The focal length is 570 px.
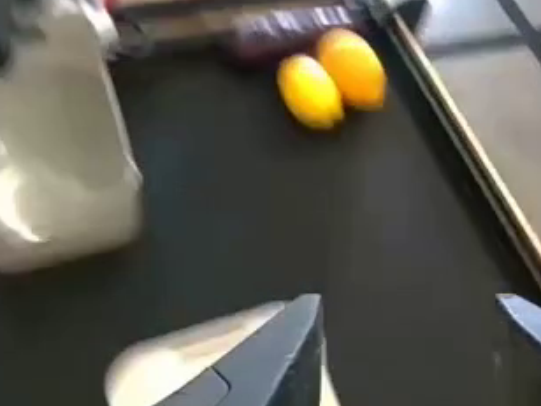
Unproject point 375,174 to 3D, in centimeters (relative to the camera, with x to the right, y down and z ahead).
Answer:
(10.6, -2.8, 57.1)

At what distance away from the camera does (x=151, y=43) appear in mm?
615

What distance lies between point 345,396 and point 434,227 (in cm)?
18.9

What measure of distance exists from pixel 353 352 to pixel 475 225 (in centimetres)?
18.4

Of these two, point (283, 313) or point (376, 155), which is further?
point (376, 155)

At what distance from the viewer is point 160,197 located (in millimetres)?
540

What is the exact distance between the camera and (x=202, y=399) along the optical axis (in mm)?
67

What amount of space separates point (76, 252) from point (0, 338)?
0.275 ft

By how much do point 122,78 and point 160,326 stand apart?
0.870ft

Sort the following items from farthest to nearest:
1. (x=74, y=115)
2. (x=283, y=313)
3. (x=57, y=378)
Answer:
1. (x=74, y=115)
2. (x=57, y=378)
3. (x=283, y=313)

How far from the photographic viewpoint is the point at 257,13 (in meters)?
0.663

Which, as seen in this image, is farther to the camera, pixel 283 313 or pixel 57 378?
pixel 57 378

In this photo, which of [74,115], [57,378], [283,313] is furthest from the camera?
[74,115]

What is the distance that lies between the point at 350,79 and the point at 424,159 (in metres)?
0.112

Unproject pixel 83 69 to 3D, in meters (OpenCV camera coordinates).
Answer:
(-0.166, -0.120, 0.561)

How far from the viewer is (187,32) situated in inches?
24.73

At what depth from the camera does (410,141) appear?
1.956 ft

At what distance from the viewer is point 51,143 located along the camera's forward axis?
21.63 inches

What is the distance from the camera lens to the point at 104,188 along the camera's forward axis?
20.85 inches

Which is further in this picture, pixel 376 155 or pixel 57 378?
pixel 376 155

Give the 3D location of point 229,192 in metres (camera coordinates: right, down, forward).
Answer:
(-0.036, -0.009, 0.547)

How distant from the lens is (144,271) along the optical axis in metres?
0.502

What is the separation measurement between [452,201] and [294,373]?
1.694 feet
